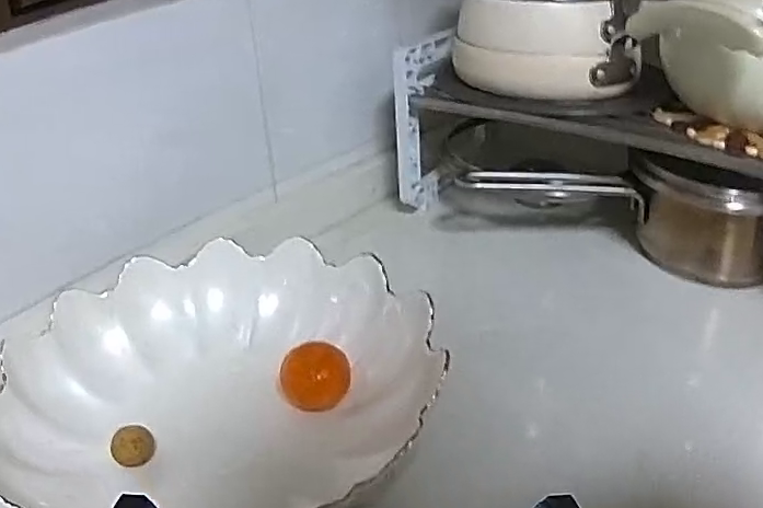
Suppose a calibration error shifted a marker from the orange fruit located at <315, 374> to the small tan fruit located at <131, 446>. In which direction is the shift, right or left?
Left
If the orange fruit located at <315, 374> is struck on the side facing away from the small tan fruit located at <131, 446>, which way does it get knocked from the camera's view, right or left?
Left
